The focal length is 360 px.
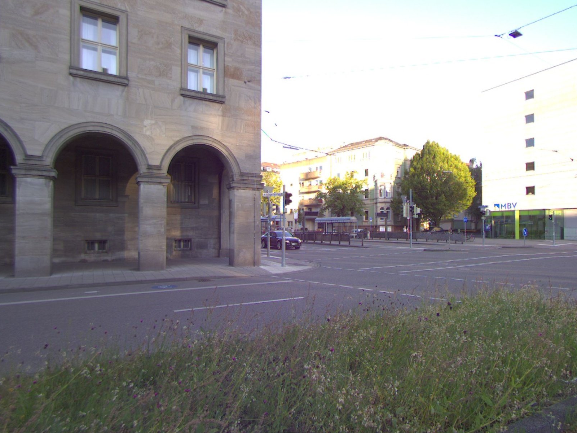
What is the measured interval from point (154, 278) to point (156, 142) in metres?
4.94

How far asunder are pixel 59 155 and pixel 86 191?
5.57ft

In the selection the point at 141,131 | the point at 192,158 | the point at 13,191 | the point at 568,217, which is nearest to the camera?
the point at 13,191

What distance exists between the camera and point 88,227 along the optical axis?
50.2 feet

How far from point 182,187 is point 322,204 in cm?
5008

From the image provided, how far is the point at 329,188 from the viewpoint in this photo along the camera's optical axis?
63420mm

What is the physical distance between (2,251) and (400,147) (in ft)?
207

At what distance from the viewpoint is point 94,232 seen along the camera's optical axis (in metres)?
15.4

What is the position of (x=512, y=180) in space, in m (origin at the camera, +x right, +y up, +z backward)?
(33.25, 5.09, -52.04)

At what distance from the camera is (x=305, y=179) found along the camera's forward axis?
76789 mm

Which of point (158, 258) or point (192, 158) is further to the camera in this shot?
point (192, 158)

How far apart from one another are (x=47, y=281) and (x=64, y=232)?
16.9 feet

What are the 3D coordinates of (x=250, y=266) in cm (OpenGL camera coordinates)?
(-154, -195, -1456)

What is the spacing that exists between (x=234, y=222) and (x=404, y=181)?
47353mm

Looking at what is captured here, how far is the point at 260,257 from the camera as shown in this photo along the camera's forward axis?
1806cm

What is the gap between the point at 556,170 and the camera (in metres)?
46.9

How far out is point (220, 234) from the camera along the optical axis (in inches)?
706

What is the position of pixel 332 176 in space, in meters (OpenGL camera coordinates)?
(7.62, 6.74, -61.67)

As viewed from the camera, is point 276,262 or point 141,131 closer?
point 141,131

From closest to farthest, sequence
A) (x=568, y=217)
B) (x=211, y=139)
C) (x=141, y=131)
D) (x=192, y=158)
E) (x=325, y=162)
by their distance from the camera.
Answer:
(x=141, y=131)
(x=211, y=139)
(x=192, y=158)
(x=568, y=217)
(x=325, y=162)

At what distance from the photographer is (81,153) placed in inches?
610

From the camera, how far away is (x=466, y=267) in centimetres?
1406

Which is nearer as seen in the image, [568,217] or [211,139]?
[211,139]
